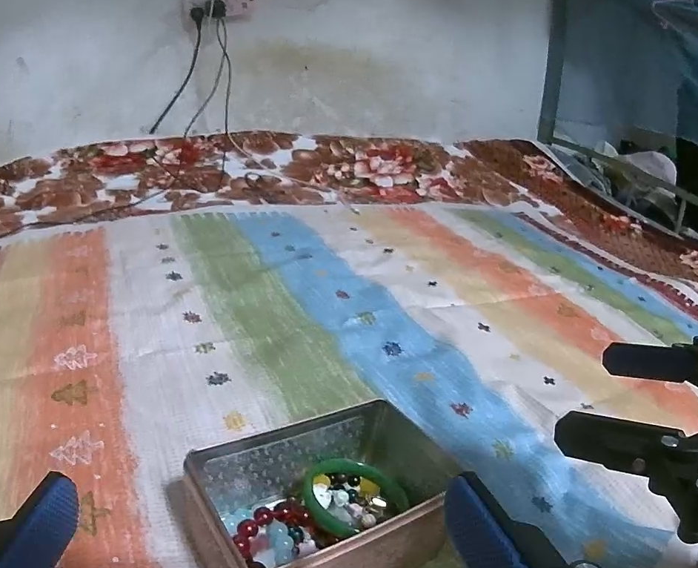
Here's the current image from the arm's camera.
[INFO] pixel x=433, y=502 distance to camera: 0.218 m.
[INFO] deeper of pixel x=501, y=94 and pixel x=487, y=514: Pixel x=501, y=94.
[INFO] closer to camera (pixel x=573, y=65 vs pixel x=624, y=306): Pixel x=624, y=306.
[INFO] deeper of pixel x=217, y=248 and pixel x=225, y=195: Pixel x=225, y=195.
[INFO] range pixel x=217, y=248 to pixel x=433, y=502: 0.543 m.
